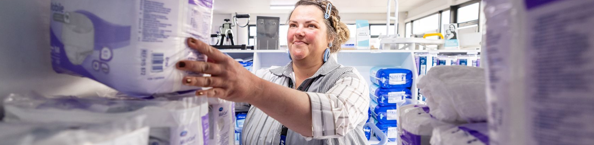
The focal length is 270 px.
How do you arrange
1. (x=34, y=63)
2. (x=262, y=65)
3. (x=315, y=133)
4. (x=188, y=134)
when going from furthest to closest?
(x=262, y=65) → (x=315, y=133) → (x=34, y=63) → (x=188, y=134)

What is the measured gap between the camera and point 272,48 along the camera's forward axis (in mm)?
2421

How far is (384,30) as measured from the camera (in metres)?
9.75

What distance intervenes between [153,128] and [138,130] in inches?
2.1

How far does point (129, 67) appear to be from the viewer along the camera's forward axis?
430mm

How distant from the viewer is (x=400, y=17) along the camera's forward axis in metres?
9.20

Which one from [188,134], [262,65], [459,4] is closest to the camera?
[188,134]

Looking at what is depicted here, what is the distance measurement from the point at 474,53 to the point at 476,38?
0.43m

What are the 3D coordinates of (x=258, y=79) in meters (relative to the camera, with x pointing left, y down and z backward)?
(0.10, 0.02, -0.68)

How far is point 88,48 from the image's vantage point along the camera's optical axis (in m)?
0.44

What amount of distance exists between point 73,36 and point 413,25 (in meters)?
9.56

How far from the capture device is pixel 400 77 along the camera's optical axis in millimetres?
2376

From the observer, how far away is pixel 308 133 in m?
0.93

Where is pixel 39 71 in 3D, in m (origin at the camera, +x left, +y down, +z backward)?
(0.50, 0.00, -0.54)

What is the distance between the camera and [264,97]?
0.72 meters

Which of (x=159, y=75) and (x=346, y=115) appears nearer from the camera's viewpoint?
(x=159, y=75)

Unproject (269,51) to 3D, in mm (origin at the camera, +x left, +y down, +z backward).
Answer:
(230, -179, -2269)

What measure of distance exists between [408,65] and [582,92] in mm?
2458

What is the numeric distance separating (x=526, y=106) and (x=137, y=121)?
17.6 inches

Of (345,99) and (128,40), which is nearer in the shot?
(128,40)

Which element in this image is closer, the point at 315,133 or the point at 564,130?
the point at 564,130

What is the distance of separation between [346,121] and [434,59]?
1.75 m

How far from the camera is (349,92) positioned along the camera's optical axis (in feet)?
3.61
